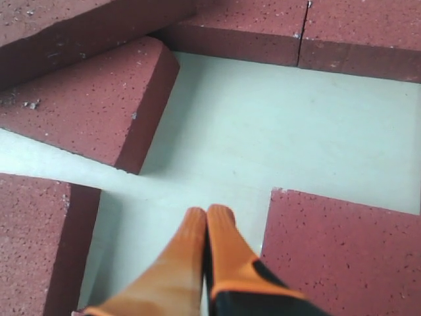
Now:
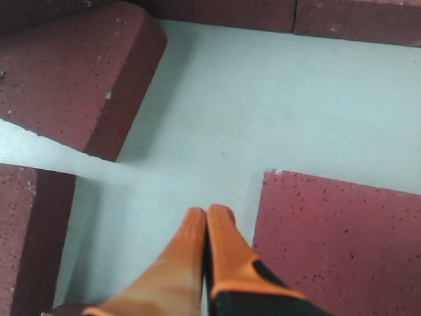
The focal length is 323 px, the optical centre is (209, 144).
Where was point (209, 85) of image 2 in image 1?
[222, 110]
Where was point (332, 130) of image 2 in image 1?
[332, 153]
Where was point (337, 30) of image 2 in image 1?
[336, 66]
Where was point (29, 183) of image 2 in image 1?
[64, 195]
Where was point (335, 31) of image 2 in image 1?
[335, 66]
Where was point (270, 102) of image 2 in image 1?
[277, 127]
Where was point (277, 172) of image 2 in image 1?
[283, 190]
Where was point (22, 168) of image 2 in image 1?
[57, 182]
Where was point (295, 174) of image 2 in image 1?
[299, 193]
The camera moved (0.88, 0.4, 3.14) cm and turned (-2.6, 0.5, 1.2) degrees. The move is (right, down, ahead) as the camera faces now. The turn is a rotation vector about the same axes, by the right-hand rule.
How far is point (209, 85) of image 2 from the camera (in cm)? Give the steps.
Same point in image 1: (222, 110)
Lens distortion: small
With the camera's turn undone = (222, 110) rotated by (2.6, -0.5, -1.2) degrees = (218, 95)
Parallax in y = 95 - 85 = 10 px
Pixels from centre = 95 - 144 = -49 px
Depth = (focal length · move down - pixels from centre · move ahead) / parallax = (323 · 0.4 - (-49) · 3.14) / 10 = (129.2 - (-153.86)) / 10 = 283.06 / 10 = 28.3 cm
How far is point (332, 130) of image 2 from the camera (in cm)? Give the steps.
Same point in image 1: (332, 153)
Lens distortion: small
With the camera's turn undone = (332, 153) rotated by (2.6, -0.5, -1.2) degrees = (329, 136)
Parallax in y = 136 - 130 = 6 px, too small to triangulate
Depth by eye ≈ 25.1 cm
